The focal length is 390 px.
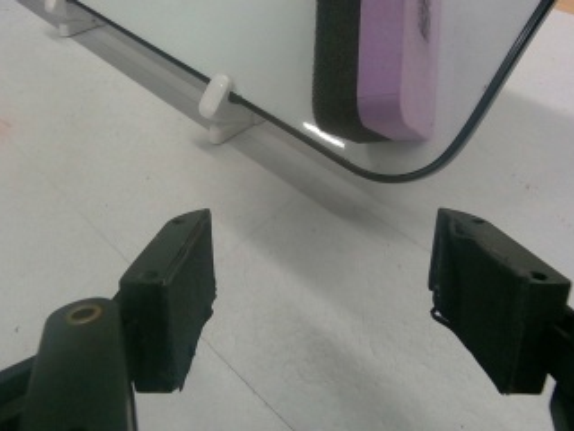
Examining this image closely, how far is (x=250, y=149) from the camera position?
0.209 m

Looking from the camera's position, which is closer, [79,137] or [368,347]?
[368,347]

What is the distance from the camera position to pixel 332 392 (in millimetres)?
133

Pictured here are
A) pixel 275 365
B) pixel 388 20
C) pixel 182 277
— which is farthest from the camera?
pixel 275 365

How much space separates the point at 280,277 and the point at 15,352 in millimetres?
101

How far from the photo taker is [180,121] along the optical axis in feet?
0.732

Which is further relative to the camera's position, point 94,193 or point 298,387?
point 94,193

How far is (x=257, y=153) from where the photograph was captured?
0.679 feet

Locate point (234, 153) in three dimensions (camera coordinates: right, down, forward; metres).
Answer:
(-0.028, -0.033, 0.206)

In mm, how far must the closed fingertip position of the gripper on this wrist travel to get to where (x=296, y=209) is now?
73

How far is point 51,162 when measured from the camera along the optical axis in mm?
201

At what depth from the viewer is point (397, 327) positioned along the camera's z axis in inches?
5.83

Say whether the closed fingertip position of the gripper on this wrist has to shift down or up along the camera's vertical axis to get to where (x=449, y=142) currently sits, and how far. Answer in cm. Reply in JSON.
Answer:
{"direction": "up", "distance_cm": 3.6}

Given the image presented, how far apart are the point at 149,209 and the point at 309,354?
0.325 feet

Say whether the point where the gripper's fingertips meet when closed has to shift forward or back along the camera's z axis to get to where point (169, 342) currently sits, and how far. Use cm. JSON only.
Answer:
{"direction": "back", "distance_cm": 4.2}

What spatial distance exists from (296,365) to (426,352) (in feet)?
0.156

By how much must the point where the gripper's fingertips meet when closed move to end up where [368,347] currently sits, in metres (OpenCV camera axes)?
(0.021, 0.040, 0.031)

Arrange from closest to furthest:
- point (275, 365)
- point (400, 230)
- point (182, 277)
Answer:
point (182, 277) < point (275, 365) < point (400, 230)

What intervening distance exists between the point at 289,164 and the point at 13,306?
0.135 m

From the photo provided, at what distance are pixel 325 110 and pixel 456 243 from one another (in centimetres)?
6.1

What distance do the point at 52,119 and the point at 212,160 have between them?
0.101 m

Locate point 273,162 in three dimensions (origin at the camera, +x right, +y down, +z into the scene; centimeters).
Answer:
(-0.7, -2.8, 20.3)

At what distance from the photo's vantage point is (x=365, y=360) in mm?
140

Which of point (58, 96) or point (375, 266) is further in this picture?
point (58, 96)

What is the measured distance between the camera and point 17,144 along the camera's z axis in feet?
0.684

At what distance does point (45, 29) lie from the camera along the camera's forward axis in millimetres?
288

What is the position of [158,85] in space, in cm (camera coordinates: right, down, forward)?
(-8.1, -8.2, 24.5)
